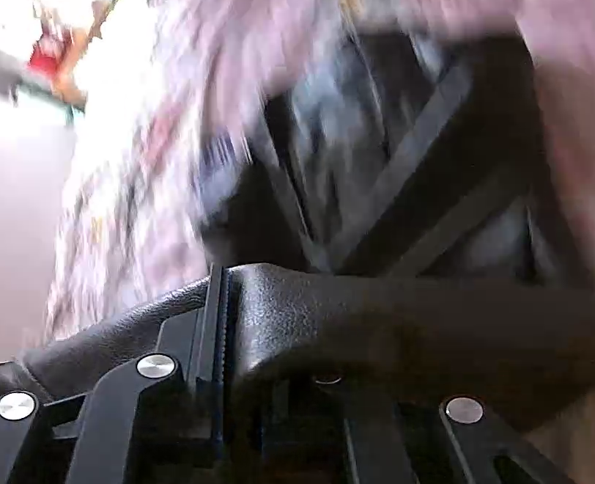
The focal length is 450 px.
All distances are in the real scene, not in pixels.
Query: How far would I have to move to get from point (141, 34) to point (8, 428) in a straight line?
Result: 132.6cm.
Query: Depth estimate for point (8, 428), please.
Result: 6.3cm.
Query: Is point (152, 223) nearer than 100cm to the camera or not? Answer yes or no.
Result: Yes.
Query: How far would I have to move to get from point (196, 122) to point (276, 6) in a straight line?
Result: 23.8cm.
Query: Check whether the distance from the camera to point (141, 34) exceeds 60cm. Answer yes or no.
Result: Yes.
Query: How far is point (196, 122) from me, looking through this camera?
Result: 73.8cm.
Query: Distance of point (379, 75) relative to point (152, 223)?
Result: 49.8cm.
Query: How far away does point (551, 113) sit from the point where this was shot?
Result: 30.9cm.
